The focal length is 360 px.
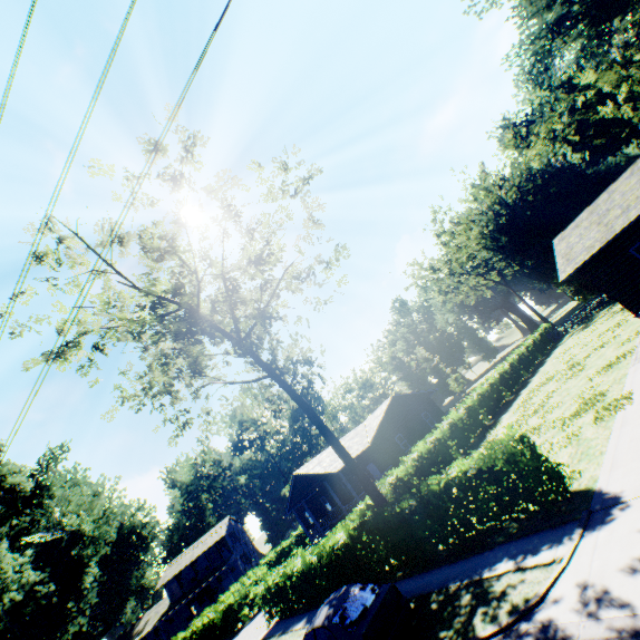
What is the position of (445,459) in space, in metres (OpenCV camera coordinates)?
(8.43, 9.37, 24.47)

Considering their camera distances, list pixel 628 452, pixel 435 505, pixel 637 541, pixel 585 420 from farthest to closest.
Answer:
pixel 585 420 > pixel 435 505 > pixel 628 452 > pixel 637 541

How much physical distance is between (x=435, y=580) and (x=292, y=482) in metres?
23.6

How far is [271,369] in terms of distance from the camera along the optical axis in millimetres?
20651

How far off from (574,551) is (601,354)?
18.0m

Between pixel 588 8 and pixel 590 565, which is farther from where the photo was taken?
pixel 588 8

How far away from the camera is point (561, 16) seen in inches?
1264

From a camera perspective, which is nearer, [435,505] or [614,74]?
[435,505]

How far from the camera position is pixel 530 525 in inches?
398

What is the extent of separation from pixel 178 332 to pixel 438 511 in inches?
534

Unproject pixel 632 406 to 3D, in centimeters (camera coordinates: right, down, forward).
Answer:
(1026, 281, 1193)

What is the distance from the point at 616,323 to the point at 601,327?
370 cm

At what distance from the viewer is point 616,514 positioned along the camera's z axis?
782cm

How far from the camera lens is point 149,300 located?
20824 millimetres

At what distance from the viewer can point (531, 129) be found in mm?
53687

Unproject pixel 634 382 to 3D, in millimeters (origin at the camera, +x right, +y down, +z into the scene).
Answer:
(11776, 2329, 13565)

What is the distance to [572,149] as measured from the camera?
48382 mm

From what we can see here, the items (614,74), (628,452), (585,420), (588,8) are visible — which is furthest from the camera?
(614,74)

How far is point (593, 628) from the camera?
5844 millimetres

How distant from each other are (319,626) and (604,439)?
1004 cm

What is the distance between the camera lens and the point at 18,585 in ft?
76.1

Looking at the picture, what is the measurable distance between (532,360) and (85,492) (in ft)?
142
